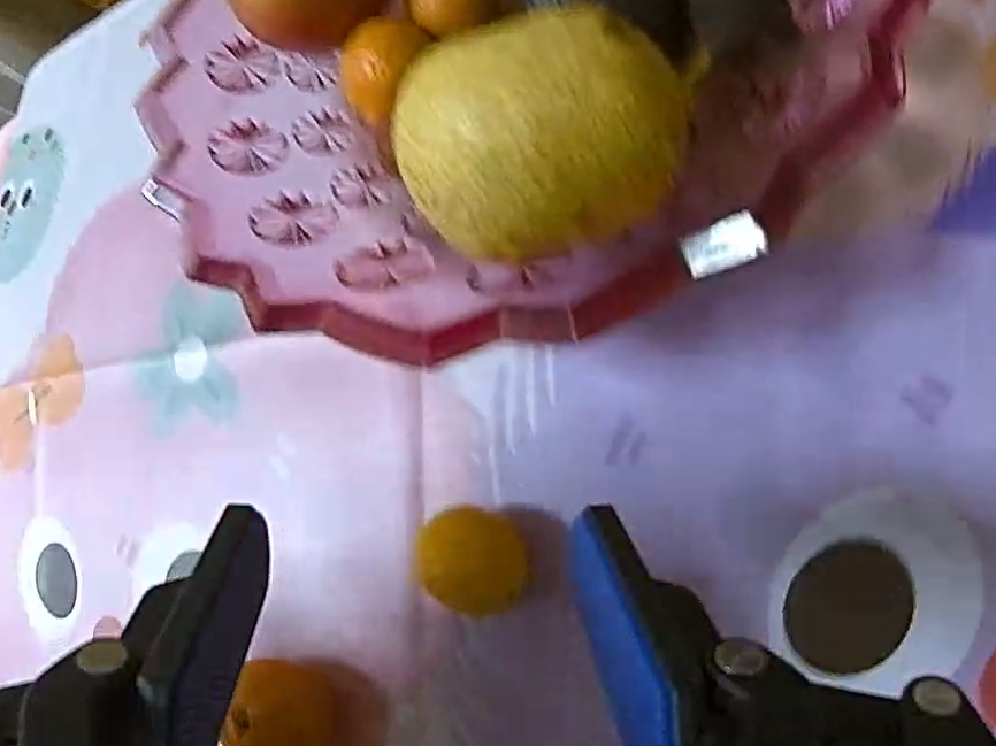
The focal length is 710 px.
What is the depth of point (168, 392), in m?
0.301
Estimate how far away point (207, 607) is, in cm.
9.0
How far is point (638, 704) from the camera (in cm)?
7.9
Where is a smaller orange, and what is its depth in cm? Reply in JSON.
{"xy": [474, 561], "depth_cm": 19.0}
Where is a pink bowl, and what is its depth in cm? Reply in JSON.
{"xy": [301, 191], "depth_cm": 23.5}
